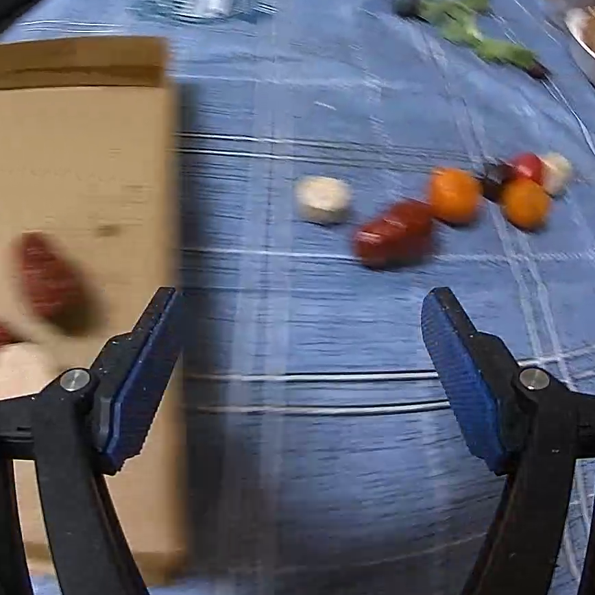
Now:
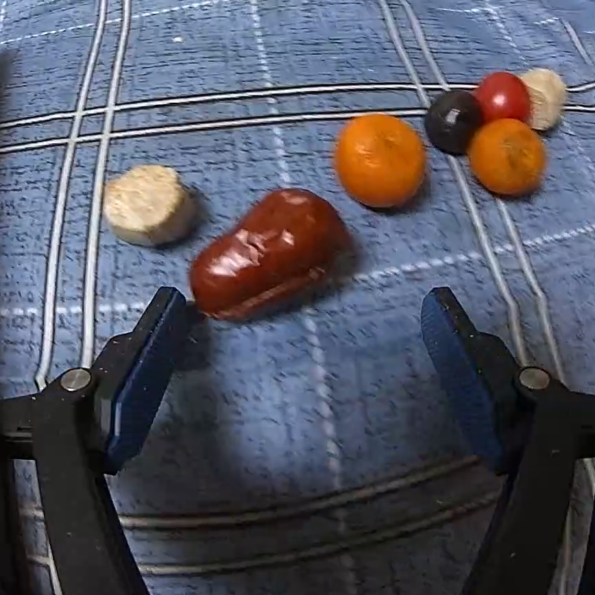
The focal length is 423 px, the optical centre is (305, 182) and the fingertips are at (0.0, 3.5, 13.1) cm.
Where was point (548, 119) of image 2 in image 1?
[556, 188]
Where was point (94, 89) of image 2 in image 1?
[268, 126]
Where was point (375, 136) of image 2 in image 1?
[454, 180]
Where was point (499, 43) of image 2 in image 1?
[530, 134]
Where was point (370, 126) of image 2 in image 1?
[449, 177]
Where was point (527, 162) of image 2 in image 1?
[539, 211]
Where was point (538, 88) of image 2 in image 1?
[553, 167]
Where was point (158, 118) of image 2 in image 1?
[317, 153]
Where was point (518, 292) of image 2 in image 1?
[528, 282]
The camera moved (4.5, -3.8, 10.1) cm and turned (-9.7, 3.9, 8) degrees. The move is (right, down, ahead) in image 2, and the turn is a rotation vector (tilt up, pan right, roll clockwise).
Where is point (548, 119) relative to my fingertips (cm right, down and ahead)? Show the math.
Same point in image 1: (556, 188)
Lens distortion: large, but it mostly cancels out here
Without the rotation = (556, 188) rotated by (9.7, -3.9, -8) degrees = (516, 85)
Shift in y = 85 - 119 = -34 px
Pixels from centre = 85 - 182 = -97 px
Depth = (focal length × move down - pixels from centre × move ahead) / shift = (423 × (-3.8) - (-97) × 10.1) / (-34) = (-1607.4 - (-979.7)) / (-34) = -627.7 / (-34) = 18.5 cm
Right of the camera ≈ 12.2 cm
Down from the camera ≈ -3.1 cm
From the fingertips = (right, down, depth) - fingertips = (12.2, -3.1, 18.5) - (0.0, 3.5, 13.1) = (12.2, -6.6, 5.4) cm
Would closing now pinch that exact spot? no
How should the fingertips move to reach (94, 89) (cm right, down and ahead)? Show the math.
Same point in image 1: (268, 126)
Lens distortion: too large to triangulate
Depth ≈ 17.2 cm
Right of the camera ≈ -9.6 cm
Down from the camera ≈ -4.2 cm
From the fingertips = (right, down, depth) - fingertips = (-9.6, -4.2, 17.2) - (0.0, 3.5, 13.1) = (-9.6, -7.7, 4.1) cm
Would closing now pinch that exact spot? no
